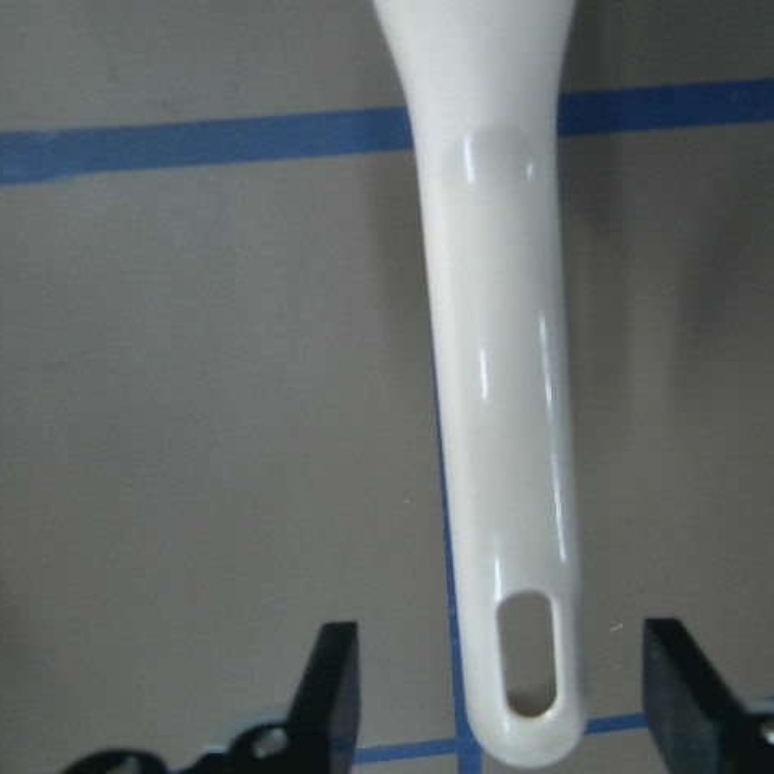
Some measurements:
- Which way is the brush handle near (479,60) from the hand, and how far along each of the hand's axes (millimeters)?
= left: 6, up: 113, back: 33
